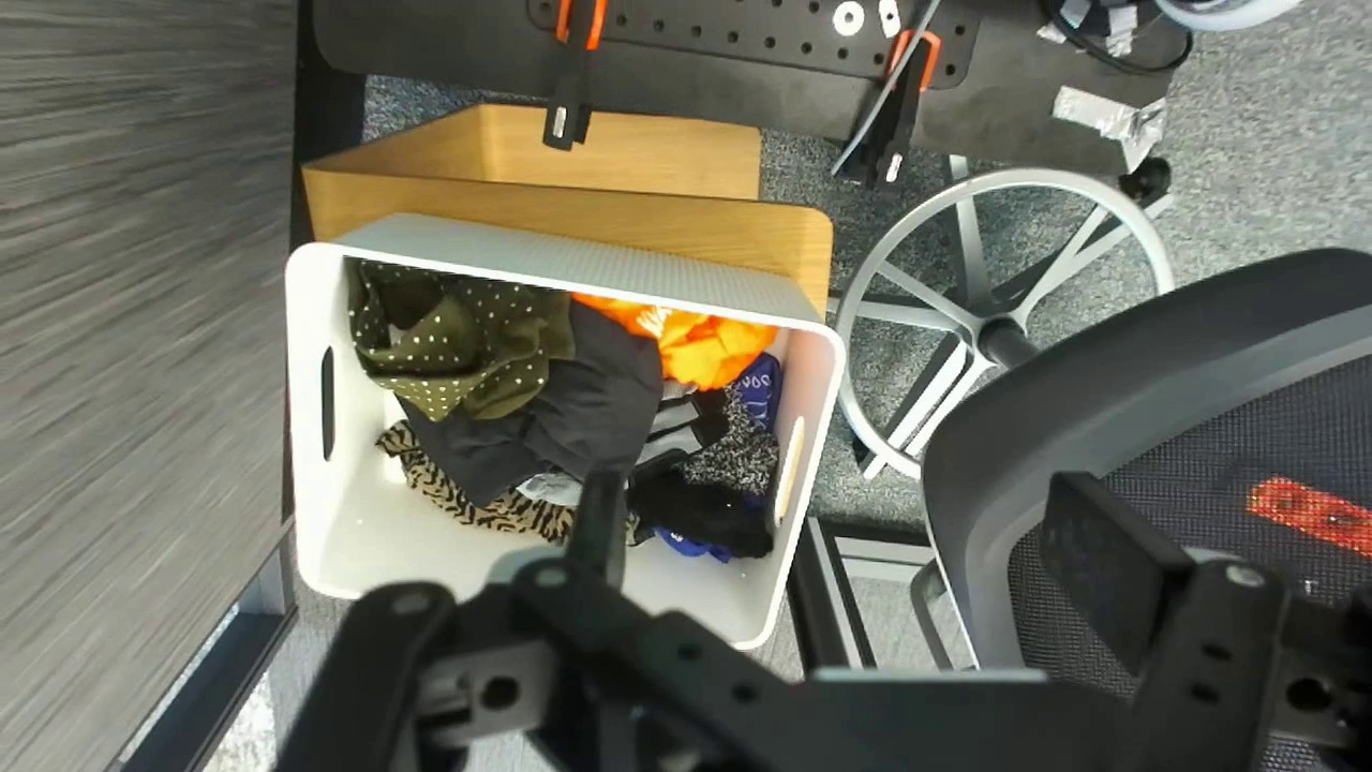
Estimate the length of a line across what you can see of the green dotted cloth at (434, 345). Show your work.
Physical size ≈ 14.8 cm
Opposite edges: (352, 332), (548, 363)
Size in the image = √((548 − 352)² + (363 − 332)²) = 198 px
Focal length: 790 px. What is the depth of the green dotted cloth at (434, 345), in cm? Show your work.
Depth = focal length × physical size ÷ size in the image = 790 × 14.8 ÷ 198 = 59.1 cm
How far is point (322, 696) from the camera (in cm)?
8.9
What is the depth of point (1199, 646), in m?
0.093
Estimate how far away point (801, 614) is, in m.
1.392
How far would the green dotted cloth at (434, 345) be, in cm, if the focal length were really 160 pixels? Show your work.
Depth = focal length × physical size ÷ size in the image = 160 × 14.8 ÷ 198 = 12.0 cm
